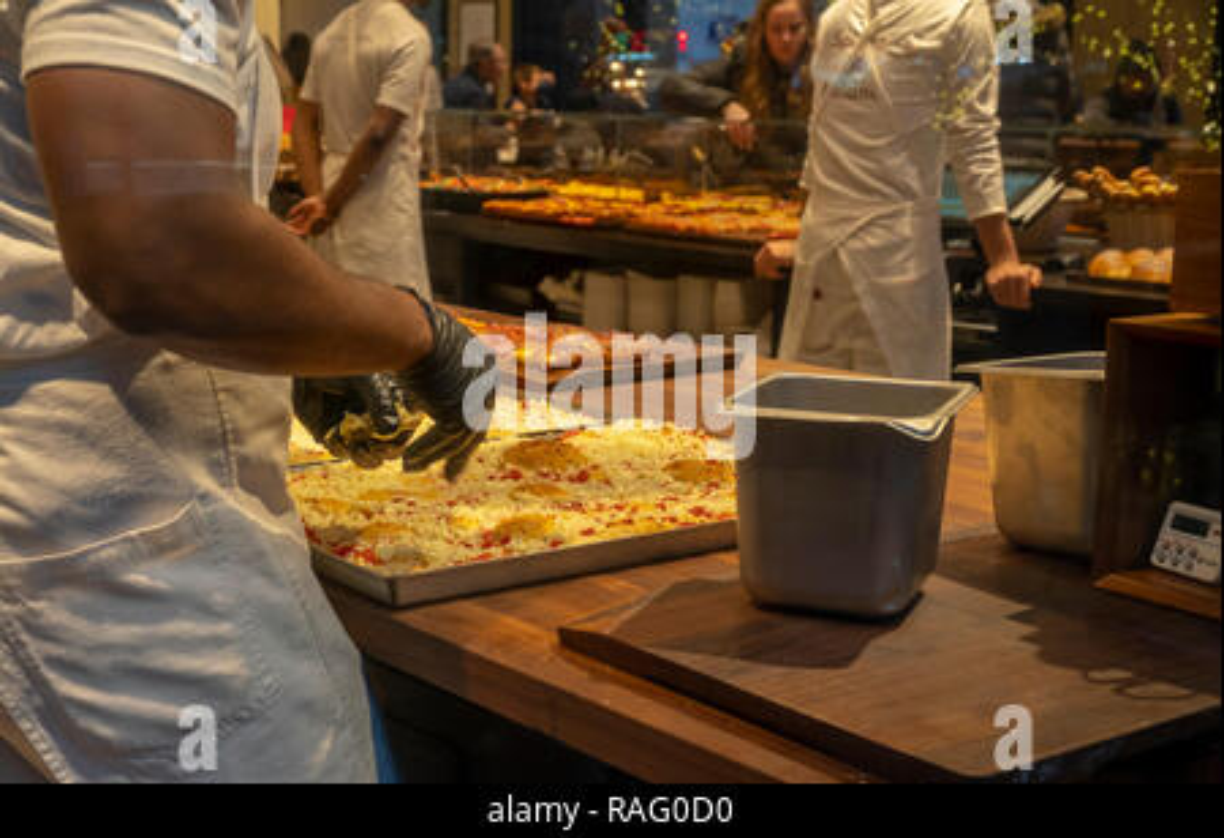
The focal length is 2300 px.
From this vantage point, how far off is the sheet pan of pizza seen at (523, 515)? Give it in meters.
2.22
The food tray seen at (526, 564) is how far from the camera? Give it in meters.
2.09
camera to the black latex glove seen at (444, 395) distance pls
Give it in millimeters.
1927
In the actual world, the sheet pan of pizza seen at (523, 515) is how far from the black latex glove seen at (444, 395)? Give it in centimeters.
32
